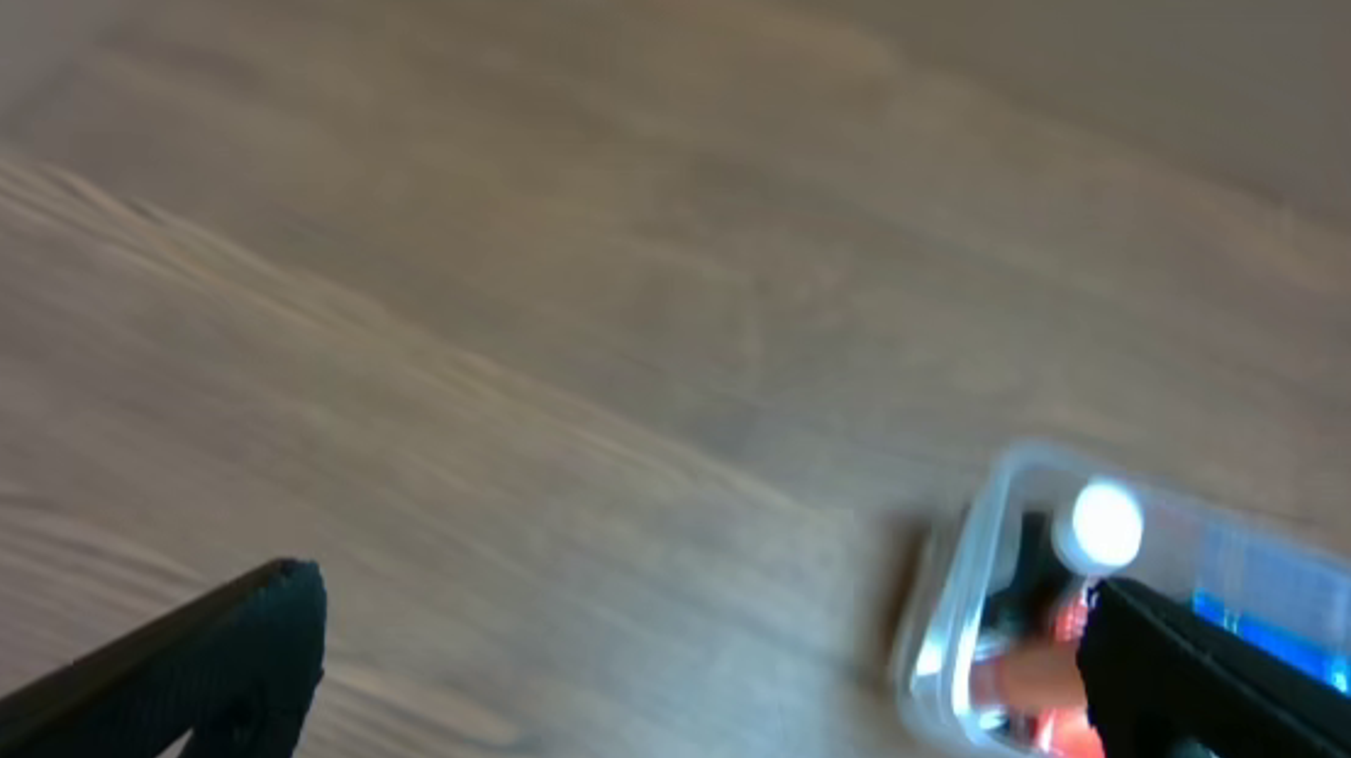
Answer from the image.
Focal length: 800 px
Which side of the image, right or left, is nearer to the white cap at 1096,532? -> right
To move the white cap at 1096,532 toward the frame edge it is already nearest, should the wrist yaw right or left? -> left
